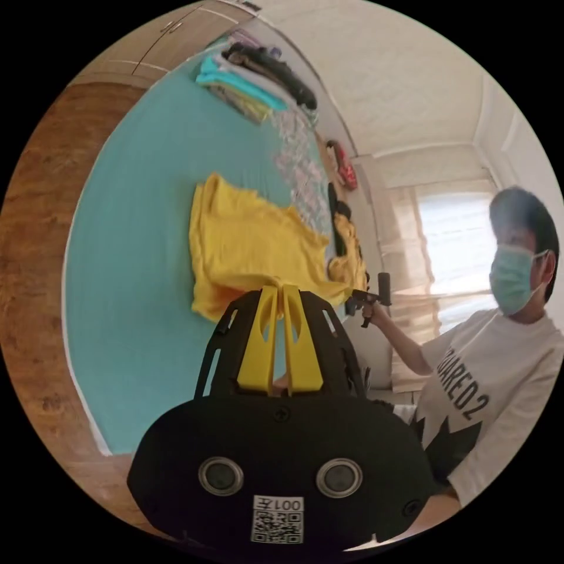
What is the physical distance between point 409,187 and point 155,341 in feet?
7.870

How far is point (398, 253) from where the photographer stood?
5.113ft

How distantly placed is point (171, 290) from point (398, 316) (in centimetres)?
208.9

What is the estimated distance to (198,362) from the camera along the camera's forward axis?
0.181m

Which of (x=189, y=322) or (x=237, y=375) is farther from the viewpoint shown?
(x=189, y=322)

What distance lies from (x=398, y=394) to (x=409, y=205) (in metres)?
2.282

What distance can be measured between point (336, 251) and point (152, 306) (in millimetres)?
799

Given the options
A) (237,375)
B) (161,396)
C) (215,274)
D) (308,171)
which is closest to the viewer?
(237,375)

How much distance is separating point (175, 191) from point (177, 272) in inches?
4.81

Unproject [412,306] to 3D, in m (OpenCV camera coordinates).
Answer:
(1.453, 0.215, 1.552)

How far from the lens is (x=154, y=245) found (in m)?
0.159

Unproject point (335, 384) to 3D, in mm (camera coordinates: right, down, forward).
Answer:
(21, 40, 60)

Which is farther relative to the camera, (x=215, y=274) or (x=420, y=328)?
(x=420, y=328)

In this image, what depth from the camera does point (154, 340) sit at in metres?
0.143

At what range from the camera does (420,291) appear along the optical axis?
1493 millimetres

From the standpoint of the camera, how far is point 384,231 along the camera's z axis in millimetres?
1591

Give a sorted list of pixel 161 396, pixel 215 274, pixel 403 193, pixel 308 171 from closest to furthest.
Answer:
pixel 161 396, pixel 215 274, pixel 308 171, pixel 403 193

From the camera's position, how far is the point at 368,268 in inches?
67.20

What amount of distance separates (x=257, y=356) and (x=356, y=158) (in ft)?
8.003

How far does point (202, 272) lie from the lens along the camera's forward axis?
20.3cm

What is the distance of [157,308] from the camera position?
15.3 centimetres

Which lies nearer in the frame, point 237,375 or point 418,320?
point 237,375

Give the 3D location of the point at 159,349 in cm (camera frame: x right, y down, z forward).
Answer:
(-14.0, 6.9, 14.6)
